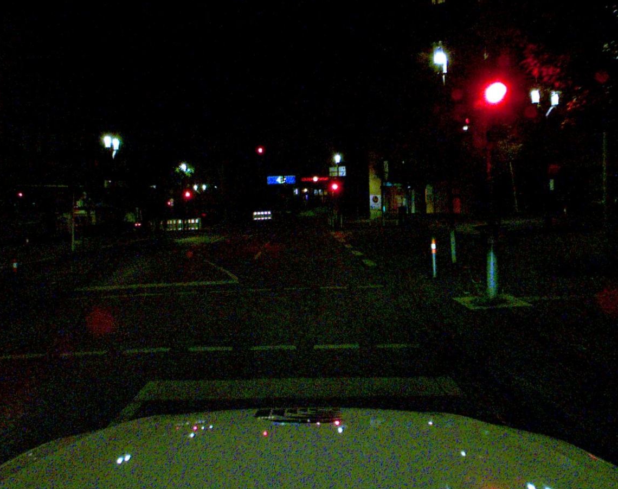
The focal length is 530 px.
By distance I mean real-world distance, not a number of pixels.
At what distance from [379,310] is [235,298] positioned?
104 inches

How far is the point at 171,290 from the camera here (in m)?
10.4

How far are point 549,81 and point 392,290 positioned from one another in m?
4.85

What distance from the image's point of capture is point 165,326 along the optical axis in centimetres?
712

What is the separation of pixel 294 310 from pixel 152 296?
323cm

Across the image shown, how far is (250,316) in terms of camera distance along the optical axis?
7.58 m

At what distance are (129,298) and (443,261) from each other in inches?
293

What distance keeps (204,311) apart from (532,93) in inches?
217

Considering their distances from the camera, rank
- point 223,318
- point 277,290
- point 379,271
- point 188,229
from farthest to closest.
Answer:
point 188,229, point 379,271, point 277,290, point 223,318

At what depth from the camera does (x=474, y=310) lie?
7441 mm

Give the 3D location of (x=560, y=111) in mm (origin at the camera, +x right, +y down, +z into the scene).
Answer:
(2781, -1453, 5838)

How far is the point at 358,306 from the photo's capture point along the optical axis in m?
8.16

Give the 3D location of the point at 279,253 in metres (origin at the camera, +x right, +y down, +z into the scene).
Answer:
(-1.05, 0.29, 18.42)

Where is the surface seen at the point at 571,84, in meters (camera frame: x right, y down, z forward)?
(2.80, -1.68, 5.63)

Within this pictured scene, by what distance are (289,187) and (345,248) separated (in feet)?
147

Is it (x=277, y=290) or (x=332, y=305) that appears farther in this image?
(x=277, y=290)

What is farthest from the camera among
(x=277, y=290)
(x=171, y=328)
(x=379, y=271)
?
(x=379, y=271)

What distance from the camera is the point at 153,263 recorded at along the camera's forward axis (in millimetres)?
16318

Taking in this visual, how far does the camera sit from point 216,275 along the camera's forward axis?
1247 centimetres

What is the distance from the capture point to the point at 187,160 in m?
38.9

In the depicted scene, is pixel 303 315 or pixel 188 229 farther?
pixel 188 229

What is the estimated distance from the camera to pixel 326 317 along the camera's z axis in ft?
24.4
